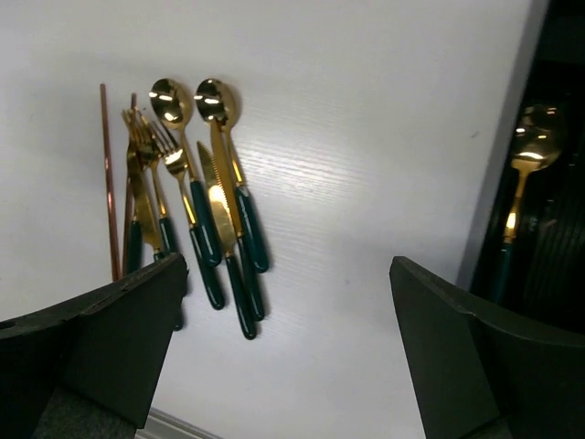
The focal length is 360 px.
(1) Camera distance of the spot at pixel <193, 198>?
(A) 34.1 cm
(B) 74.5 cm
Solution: (A)
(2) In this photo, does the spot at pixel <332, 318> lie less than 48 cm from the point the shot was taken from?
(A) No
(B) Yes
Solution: (B)
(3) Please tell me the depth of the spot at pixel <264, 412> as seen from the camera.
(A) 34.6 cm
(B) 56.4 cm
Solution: (A)
